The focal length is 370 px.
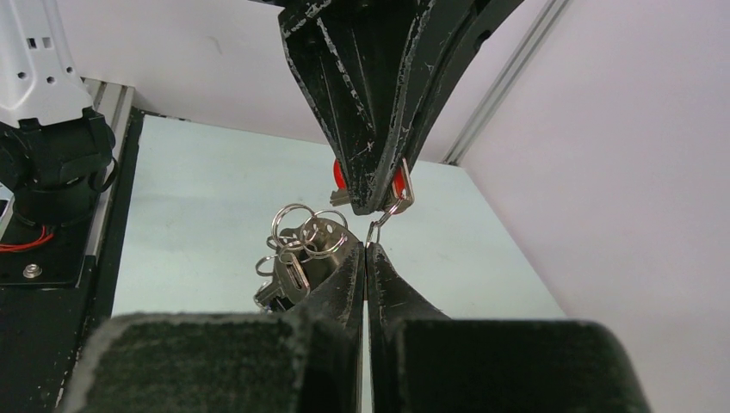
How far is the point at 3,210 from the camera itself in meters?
0.406

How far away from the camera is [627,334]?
1.960 ft

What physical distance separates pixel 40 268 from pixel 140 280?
0.089 meters

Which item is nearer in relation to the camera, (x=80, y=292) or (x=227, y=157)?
(x=80, y=292)

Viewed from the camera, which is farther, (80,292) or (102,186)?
(102,186)

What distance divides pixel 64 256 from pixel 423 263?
481 millimetres

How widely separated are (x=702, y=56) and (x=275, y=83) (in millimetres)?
693

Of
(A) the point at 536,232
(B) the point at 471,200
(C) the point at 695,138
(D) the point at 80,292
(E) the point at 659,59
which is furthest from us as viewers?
(B) the point at 471,200

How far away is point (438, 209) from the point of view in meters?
0.762

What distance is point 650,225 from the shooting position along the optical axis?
0.582 metres

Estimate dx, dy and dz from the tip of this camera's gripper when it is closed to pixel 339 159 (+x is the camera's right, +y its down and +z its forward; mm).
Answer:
(-12, -38, 11)

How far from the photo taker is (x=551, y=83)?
29.64 inches

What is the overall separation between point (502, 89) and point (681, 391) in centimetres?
64.1

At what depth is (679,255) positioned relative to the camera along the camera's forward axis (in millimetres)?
547

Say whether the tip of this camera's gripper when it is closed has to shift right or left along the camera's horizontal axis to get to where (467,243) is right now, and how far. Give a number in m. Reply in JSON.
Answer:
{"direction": "right", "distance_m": 0.192}

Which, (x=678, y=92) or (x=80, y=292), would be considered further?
(x=678, y=92)

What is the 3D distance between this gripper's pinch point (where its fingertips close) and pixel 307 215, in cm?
45.1

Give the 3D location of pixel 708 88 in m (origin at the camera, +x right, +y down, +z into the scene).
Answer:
(0.492, -0.173, 0.531)

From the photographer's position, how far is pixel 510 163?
2.728ft

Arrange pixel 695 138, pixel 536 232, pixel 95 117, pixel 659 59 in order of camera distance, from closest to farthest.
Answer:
1. pixel 95 117
2. pixel 695 138
3. pixel 659 59
4. pixel 536 232

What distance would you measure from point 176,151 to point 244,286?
269 millimetres

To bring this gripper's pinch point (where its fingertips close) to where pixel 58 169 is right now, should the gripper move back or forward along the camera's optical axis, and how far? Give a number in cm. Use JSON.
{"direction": "forward", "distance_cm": 19.2}

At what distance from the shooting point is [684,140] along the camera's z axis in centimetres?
55.1

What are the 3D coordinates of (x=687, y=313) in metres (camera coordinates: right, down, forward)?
(0.465, 0.154, 0.533)

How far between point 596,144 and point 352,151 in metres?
0.666

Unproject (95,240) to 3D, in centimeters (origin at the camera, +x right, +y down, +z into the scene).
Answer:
(-31.2, 3.7, 42.1)

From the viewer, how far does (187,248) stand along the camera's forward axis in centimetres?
46.6
